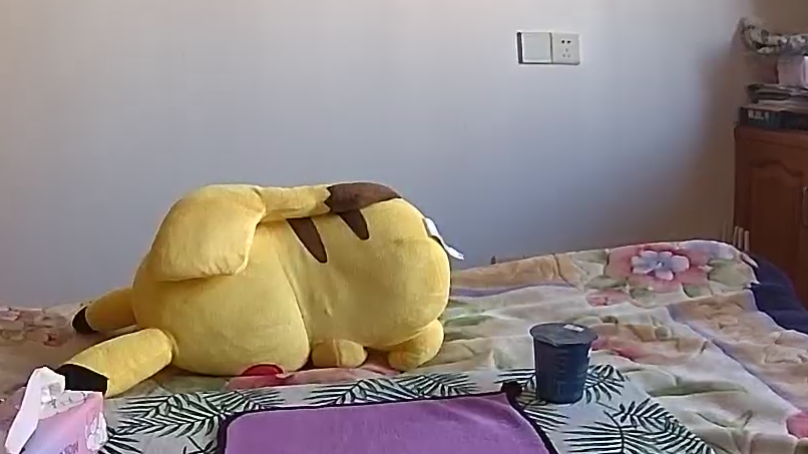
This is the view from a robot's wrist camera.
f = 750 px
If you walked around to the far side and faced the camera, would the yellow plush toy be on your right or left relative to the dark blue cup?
right
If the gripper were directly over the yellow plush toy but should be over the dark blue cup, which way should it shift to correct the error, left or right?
right
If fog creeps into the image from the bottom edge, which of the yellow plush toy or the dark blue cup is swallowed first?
the dark blue cup
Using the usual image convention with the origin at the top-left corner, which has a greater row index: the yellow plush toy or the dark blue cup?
the dark blue cup
